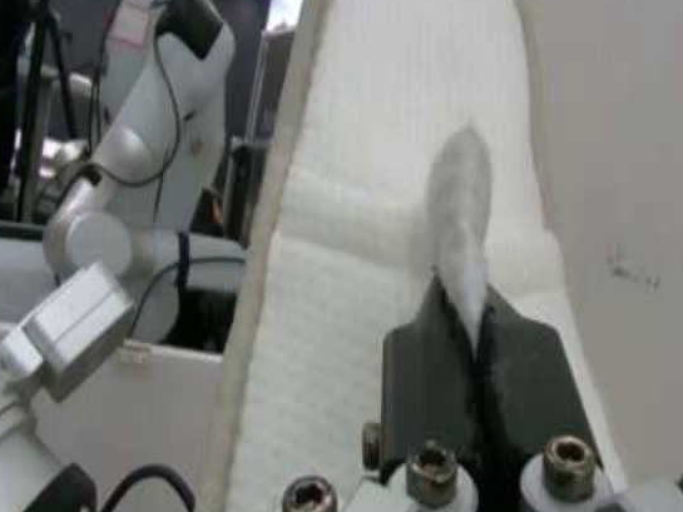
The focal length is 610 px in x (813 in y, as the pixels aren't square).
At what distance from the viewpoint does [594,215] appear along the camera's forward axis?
1.286 metres

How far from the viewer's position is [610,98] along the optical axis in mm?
1298

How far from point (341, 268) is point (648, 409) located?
1.121m

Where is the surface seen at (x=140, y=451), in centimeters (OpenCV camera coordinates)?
(-25.2, 18.9, 79.6)

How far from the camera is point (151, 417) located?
805 millimetres

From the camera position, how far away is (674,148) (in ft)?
3.731

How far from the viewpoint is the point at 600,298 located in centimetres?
123.5

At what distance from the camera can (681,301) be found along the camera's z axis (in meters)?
1.071

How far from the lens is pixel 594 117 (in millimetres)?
1332

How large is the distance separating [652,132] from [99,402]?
1.069 metres

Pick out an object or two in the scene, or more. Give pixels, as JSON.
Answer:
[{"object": "quilted white slipper", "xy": [404, 150]}]

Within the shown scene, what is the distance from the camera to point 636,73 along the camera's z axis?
1.248 metres

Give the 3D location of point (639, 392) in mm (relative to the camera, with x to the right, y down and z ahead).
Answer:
(583, 199, 1117)
